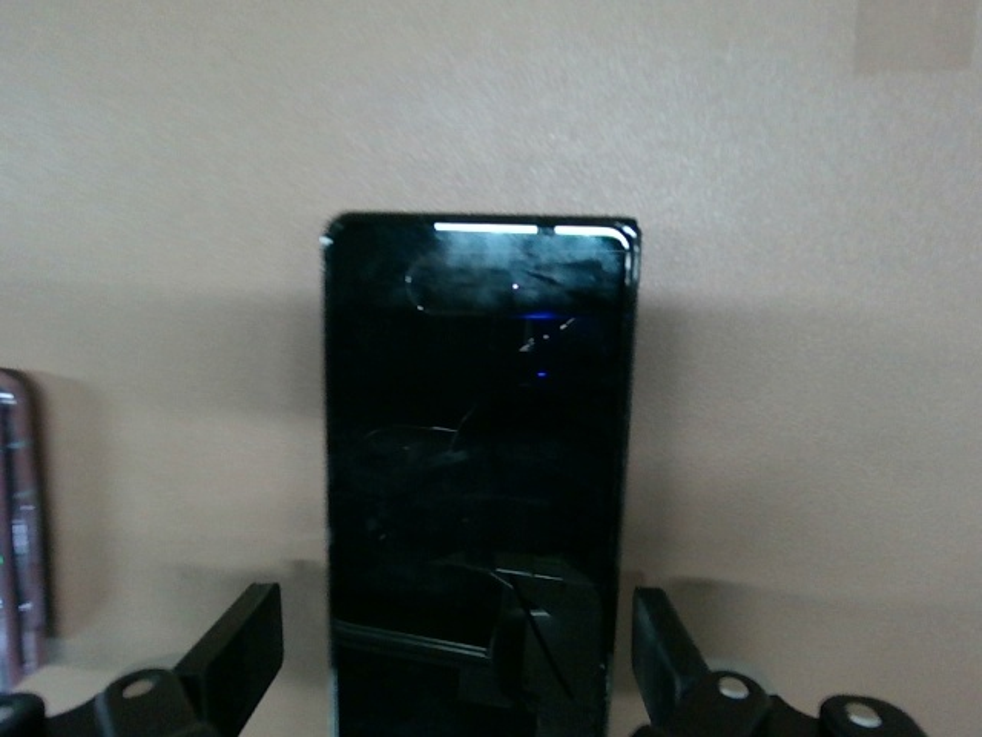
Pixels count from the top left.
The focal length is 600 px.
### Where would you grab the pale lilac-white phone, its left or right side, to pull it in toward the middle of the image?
Right.

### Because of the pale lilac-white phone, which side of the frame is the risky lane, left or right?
Left.

